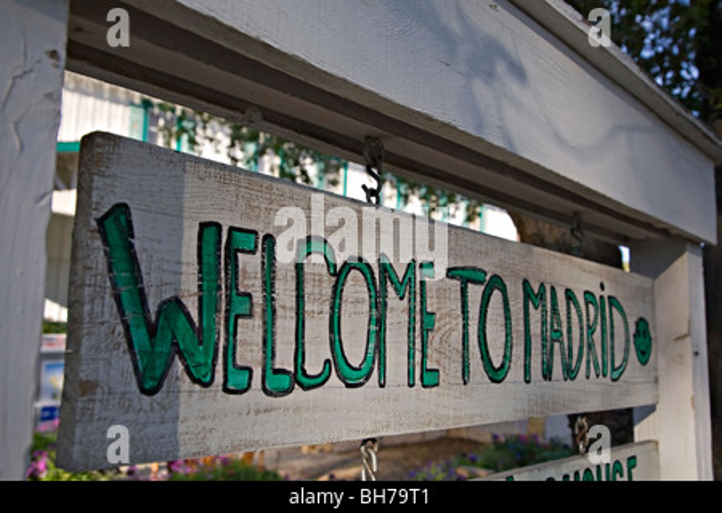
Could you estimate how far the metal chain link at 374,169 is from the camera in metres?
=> 1.69 meters
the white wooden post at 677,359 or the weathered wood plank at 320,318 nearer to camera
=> the weathered wood plank
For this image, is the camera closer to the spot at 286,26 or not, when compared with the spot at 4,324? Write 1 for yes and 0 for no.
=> 0
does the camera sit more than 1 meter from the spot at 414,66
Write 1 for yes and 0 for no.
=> 1
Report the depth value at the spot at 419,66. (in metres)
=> 1.52 meters
